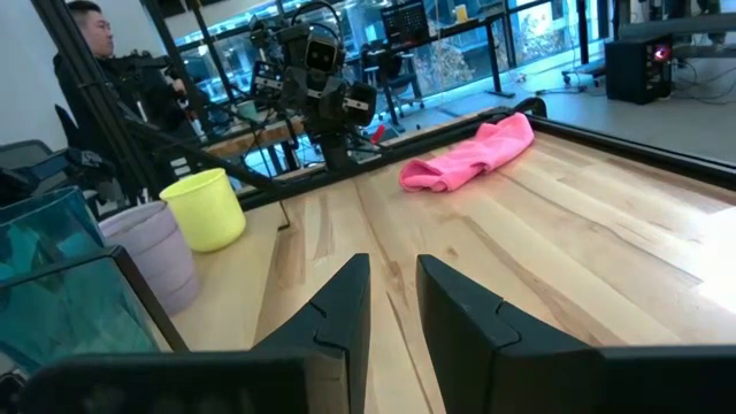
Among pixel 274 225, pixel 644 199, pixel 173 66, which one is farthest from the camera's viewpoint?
pixel 173 66

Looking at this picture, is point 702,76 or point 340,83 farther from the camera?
point 702,76

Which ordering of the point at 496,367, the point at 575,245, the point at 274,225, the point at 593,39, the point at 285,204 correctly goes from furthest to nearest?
the point at 593,39
the point at 285,204
the point at 274,225
the point at 575,245
the point at 496,367

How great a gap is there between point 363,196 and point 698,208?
1.430ft

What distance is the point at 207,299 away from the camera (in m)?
0.404

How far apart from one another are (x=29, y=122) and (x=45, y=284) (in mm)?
4033

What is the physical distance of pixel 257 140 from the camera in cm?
169.9

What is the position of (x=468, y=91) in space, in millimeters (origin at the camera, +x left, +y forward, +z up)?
(-1254, 4594, 1399)

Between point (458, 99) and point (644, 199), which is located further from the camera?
point (458, 99)

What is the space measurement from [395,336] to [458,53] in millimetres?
4646

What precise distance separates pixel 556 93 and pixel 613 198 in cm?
414.6

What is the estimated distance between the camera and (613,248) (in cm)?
34.8

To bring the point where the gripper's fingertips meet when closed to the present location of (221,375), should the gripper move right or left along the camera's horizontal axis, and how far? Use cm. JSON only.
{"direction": "left", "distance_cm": 2.4}

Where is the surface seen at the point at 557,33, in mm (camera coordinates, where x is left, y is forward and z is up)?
(-2226, 4337, 2000)

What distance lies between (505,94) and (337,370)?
4760mm

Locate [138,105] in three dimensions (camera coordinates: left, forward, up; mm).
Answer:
(1114, 1818, 489)

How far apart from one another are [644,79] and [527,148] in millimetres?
3164

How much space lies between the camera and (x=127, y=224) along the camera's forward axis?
392mm

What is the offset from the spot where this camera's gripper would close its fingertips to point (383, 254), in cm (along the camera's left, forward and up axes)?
(-1.0, 35.1, -4.2)

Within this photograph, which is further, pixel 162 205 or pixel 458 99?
pixel 458 99

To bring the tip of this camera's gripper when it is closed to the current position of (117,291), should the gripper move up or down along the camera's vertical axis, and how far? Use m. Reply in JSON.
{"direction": "down", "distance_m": 0.025}

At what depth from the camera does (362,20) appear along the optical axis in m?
4.186

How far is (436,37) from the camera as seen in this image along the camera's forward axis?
167.63 inches

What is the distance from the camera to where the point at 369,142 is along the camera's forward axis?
77.7 centimetres

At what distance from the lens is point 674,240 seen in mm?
334

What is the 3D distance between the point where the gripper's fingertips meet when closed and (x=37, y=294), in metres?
0.191

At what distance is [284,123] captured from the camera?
1.722 meters
